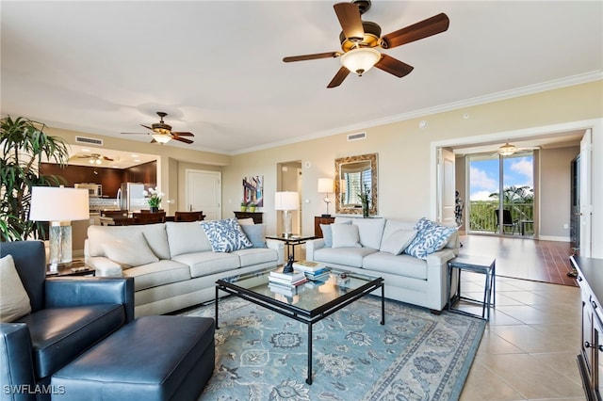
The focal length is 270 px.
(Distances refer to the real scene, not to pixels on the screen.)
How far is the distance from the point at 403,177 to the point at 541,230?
5721mm

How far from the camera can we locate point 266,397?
5.27ft

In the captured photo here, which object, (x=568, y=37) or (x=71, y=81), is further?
(x=71, y=81)

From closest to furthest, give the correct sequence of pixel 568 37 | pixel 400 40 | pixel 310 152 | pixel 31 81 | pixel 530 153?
pixel 400 40, pixel 568 37, pixel 31 81, pixel 310 152, pixel 530 153

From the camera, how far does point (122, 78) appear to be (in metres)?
3.33

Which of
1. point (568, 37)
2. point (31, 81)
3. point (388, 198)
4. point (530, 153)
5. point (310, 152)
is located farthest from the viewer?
point (530, 153)

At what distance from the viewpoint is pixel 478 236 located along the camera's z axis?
838 cm

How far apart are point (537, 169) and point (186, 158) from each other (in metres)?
9.80

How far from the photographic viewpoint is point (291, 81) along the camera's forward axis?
343 centimetres

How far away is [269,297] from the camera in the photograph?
2090mm

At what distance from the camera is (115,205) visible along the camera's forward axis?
823cm

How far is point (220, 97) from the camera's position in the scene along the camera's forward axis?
3.97 meters

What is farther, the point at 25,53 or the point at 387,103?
the point at 387,103

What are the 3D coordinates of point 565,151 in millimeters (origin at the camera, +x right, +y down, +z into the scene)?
(7028, -1315, 7191)

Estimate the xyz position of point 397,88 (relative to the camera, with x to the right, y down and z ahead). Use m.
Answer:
(1.31, -1.53, 3.71)

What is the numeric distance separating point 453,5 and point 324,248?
304 cm

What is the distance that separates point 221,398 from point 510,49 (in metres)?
3.91

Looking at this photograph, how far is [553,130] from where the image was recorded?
3559 mm

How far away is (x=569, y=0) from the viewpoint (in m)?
2.08

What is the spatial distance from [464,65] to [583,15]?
0.95m

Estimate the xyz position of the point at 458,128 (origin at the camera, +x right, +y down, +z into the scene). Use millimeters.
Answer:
(2488, -1143, 4289)

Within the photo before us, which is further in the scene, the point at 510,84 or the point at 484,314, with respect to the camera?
the point at 510,84

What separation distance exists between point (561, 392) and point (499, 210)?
8.25 m
